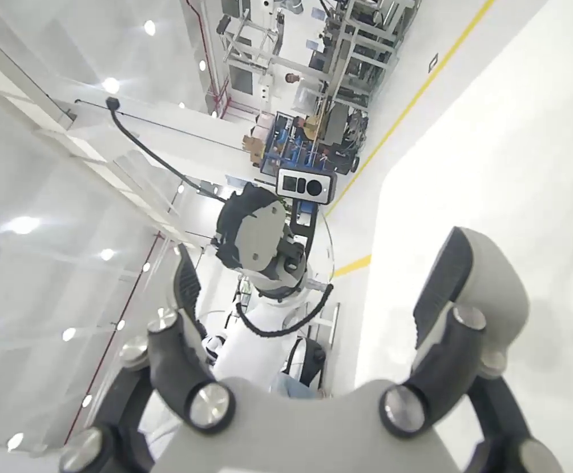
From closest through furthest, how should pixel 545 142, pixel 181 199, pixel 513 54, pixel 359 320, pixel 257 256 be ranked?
pixel 257 256
pixel 545 142
pixel 513 54
pixel 359 320
pixel 181 199

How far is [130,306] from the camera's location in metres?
7.338

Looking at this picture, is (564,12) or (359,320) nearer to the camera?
(564,12)

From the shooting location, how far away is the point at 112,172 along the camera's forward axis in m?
5.502

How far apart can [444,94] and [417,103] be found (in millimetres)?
447

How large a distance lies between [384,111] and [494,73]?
3.165m

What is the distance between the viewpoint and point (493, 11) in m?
1.412

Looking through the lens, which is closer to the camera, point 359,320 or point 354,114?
point 359,320

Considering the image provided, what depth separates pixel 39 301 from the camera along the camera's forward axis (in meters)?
5.135

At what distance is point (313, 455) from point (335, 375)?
2.690 metres

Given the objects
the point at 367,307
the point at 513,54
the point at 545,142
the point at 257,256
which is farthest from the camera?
the point at 367,307

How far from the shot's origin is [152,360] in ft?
0.254

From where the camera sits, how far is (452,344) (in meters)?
0.066

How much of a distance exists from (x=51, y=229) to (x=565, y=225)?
6.661 metres

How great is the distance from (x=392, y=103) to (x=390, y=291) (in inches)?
121.64

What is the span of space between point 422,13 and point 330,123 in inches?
66.35

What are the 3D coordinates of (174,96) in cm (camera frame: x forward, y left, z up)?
(659.7, 278.0, 356.8)

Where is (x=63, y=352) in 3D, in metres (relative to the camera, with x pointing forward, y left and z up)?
(5.822, 4.537, -2.363)

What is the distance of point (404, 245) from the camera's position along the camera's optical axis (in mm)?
482

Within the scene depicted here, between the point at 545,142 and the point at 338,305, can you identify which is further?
the point at 338,305

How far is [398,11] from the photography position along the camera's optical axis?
2.898 m

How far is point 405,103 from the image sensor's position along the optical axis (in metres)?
2.437

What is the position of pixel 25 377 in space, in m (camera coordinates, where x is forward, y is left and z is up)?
(5.151, 4.641, -2.517)
